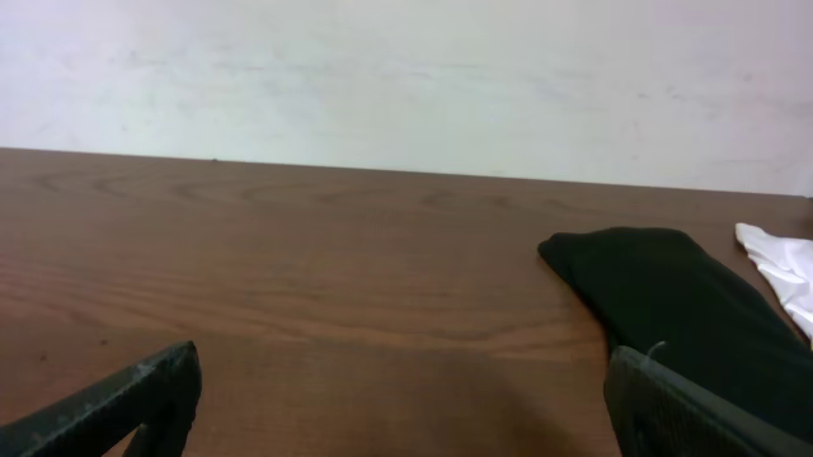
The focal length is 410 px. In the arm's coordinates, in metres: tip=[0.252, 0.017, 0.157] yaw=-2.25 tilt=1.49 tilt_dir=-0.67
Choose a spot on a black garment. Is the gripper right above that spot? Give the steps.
Black garment: pixel (662, 293)
Going straight down, the gripper lands: below the image
Offset right in the image ≈ 0.223 m
Offset up in the image ≈ 0.221 m
Image right, in the arm's axes = (cos(yaw), sin(yaw)) = (cos(-2.25), sin(-2.25)) = (-0.628, -0.778)
Image up, in the arm's axes = (-sin(yaw), cos(yaw)) = (0.778, -0.628)
Move = offset right × image right + offset up × image up = 0.223 × (-0.628, -0.778) + 0.221 × (0.778, -0.628) = (0.032, -0.312) m
Target = tip + move = (0.252, 0.017) + (0.032, -0.312) = (0.284, -0.295) m
Length of the move = √(0.032² + (-0.312)²) = 0.314 m
Lined up (within 0.02 m)? 0.314 ≥ 0.02, so no
